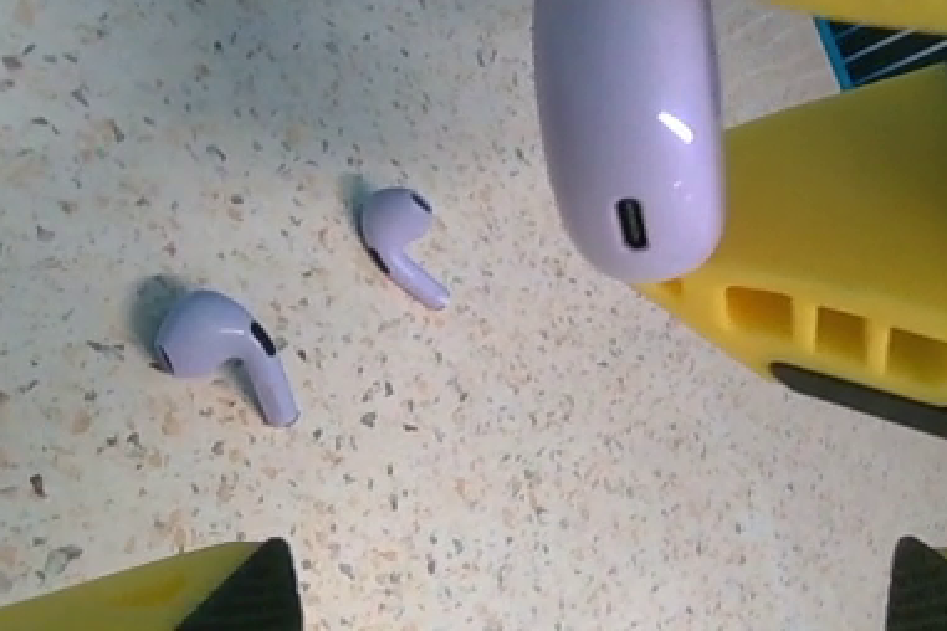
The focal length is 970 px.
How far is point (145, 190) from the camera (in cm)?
18.6
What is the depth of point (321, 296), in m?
0.212
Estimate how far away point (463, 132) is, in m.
0.277
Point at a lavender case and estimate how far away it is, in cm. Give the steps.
Pixel: (632, 132)
Opposite edges: (539, 118), (718, 108)
Size in the image = √((718 - 539)² + (118 - 108)²) = 179 px
True size ≈ 2.1 cm
Distance from the camera = focal length × true size / size in the image = 970 × 2.1 / 179 = 11.4 cm
